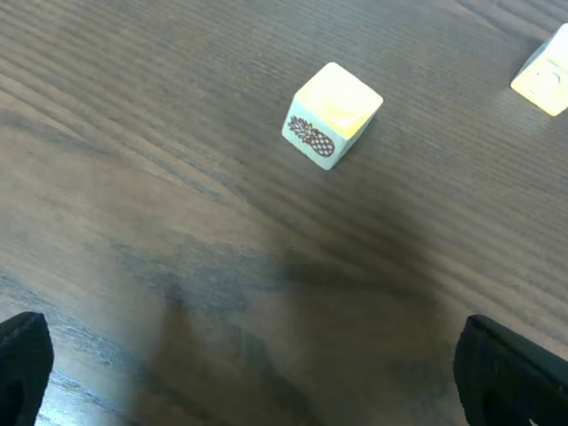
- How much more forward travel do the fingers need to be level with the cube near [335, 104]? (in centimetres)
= 10.9
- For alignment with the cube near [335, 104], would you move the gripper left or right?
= right
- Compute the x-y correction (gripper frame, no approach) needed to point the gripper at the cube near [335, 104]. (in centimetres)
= right 3.6 and up 2.0
